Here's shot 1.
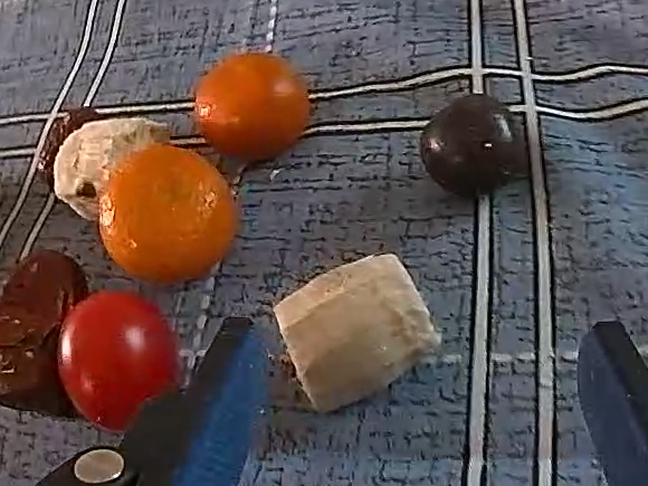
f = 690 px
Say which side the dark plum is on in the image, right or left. right
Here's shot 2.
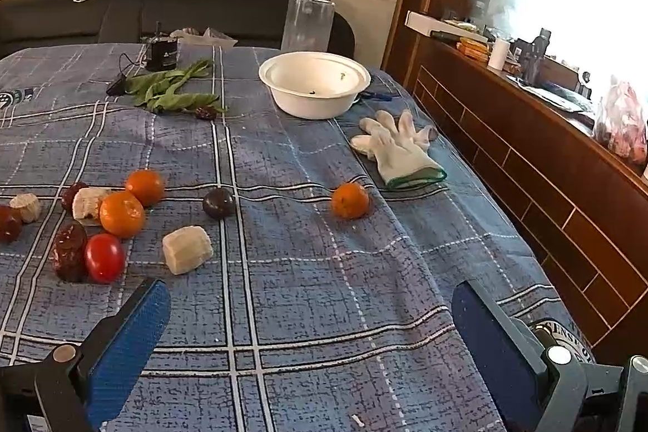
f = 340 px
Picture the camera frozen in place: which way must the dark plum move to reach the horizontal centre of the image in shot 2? right
